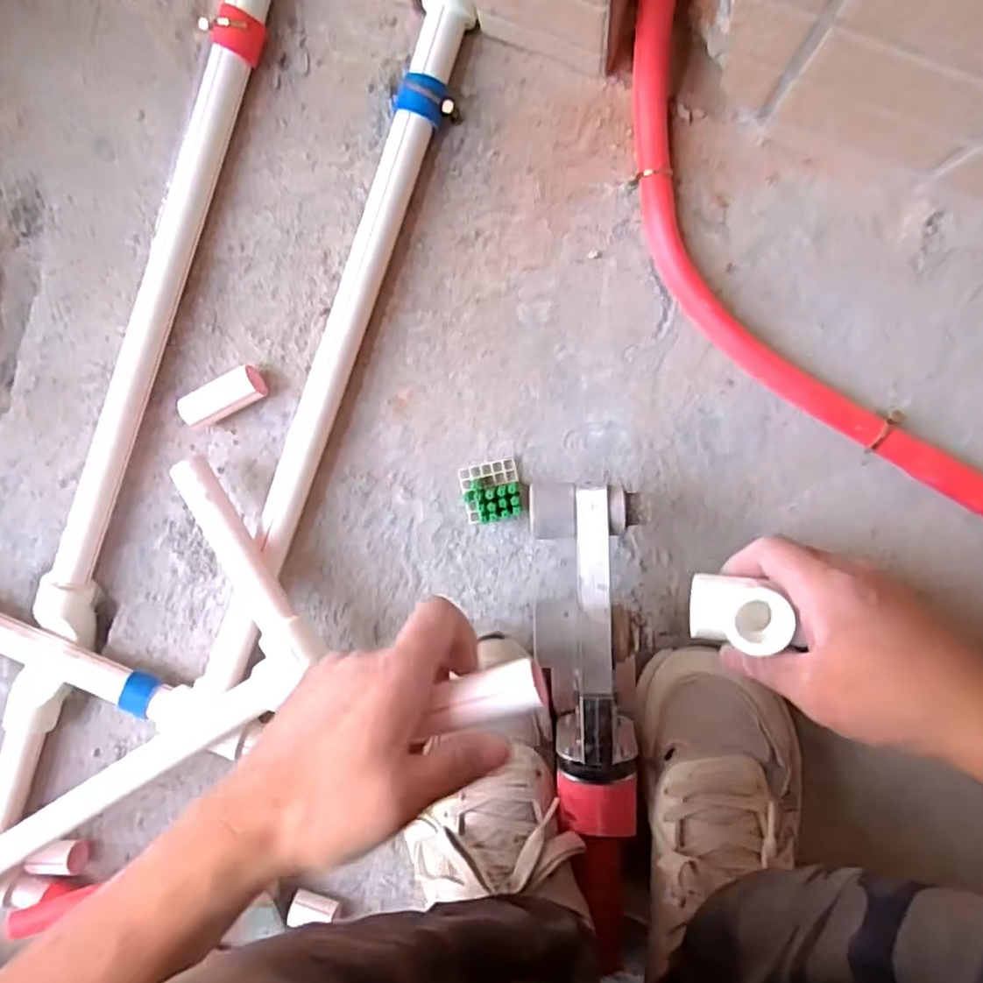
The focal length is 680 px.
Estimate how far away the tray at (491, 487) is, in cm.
47.8
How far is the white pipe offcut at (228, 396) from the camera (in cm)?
49.4
